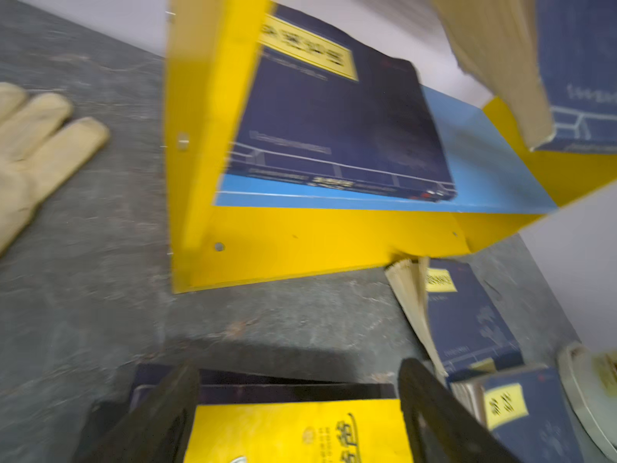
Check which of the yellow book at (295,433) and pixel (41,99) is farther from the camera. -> pixel (41,99)
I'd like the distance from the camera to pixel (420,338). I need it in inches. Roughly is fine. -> approx. 13 in
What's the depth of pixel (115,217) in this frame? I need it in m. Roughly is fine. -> approx. 0.24 m
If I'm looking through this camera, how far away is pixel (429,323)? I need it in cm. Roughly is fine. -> approx. 33 cm
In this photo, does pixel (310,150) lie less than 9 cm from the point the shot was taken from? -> no
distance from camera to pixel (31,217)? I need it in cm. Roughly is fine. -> approx. 20 cm
